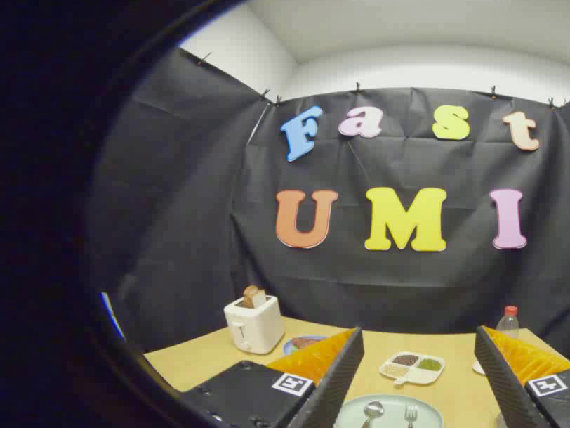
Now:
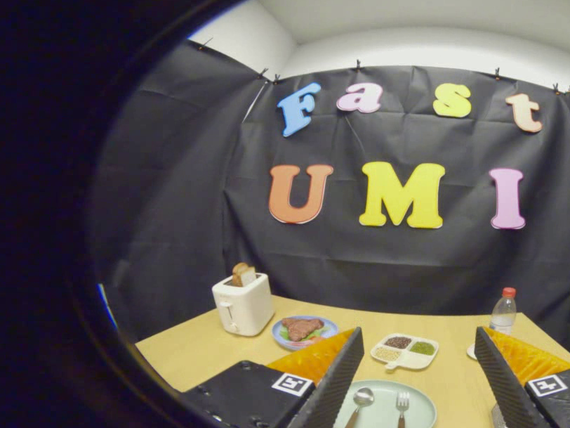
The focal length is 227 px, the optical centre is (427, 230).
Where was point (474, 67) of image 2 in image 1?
[470, 86]
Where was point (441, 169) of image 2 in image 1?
[442, 193]
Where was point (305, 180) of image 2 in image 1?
[311, 205]
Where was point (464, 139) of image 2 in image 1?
[464, 162]
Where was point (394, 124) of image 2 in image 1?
[395, 149]
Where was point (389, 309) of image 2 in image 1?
[397, 329]
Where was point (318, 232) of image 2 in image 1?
[325, 256]
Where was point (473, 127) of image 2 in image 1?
[472, 149]
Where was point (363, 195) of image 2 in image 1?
[367, 220]
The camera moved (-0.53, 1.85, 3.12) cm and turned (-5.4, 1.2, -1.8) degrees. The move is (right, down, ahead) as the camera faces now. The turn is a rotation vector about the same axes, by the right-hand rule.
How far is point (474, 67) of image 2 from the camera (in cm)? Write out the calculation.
Same point in image 1: (470, 86)
Lens distortion: too large to triangulate
Depth by eye: about 99.2 cm
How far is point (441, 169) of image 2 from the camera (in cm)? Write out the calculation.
Same point in image 1: (442, 193)
Lens distortion: too large to triangulate
Depth by eye: about 97.6 cm
